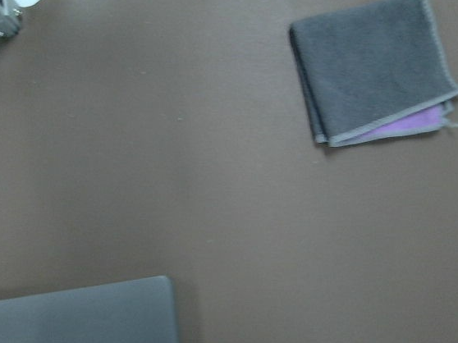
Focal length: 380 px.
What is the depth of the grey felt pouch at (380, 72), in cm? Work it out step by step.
True size ≈ 13.5 cm
Opposite edges: (302, 91), (445, 57)
Size in pixels = √((445 - 302)² + (91 - 57)²) = 147 px
Depth = focal length × true size / size in pixels = 380 × 13.5 / 147 = 34.9 cm
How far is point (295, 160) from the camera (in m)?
0.340
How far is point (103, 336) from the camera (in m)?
0.313
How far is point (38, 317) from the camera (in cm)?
31.7
